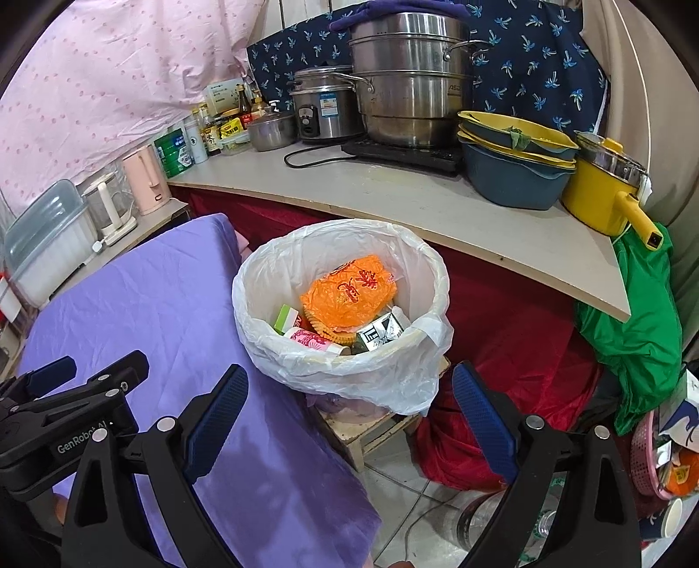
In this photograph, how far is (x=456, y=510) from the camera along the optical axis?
62.5cm

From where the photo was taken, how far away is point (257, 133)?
761 millimetres

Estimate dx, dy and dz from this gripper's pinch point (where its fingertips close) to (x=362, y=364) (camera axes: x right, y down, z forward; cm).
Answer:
(0.9, 2.5, 10.2)

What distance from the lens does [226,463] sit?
196 mm

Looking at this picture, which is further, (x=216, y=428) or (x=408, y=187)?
(x=408, y=187)

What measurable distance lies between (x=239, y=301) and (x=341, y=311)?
148 mm

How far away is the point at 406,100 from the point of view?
426 millimetres

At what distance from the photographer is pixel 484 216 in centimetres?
37.6

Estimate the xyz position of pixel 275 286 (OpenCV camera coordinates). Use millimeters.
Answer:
(-111, -11, 389)

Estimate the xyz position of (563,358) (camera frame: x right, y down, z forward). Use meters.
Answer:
(0.414, 0.128, 0.399)

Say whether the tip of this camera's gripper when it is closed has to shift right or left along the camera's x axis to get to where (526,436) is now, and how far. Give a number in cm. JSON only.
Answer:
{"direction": "right", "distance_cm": 5.3}

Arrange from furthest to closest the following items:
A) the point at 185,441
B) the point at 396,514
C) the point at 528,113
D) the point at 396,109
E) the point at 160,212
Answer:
the point at 160,212 → the point at 396,514 → the point at 528,113 → the point at 396,109 → the point at 185,441

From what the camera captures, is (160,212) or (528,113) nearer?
(528,113)

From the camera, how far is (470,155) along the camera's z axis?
393 millimetres

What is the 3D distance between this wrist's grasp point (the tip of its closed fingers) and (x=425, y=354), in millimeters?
156

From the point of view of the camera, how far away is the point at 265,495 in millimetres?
177

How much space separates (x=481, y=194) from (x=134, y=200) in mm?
1091

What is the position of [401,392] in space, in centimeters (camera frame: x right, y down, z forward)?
(5.3, 10.5, 27.4)

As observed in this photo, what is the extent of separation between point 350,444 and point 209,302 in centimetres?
35.0

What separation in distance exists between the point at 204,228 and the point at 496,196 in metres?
0.577

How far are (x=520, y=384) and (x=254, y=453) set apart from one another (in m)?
0.542

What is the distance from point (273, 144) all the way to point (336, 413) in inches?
32.68

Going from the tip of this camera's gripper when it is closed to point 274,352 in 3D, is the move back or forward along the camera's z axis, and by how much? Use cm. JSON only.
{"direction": "forward", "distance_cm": 12.0}

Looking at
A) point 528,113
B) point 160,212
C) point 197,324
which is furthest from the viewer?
point 160,212

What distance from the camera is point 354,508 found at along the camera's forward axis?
0.822 feet

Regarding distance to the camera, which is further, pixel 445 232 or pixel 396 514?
pixel 396 514

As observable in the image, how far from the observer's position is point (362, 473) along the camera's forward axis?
76.5 cm
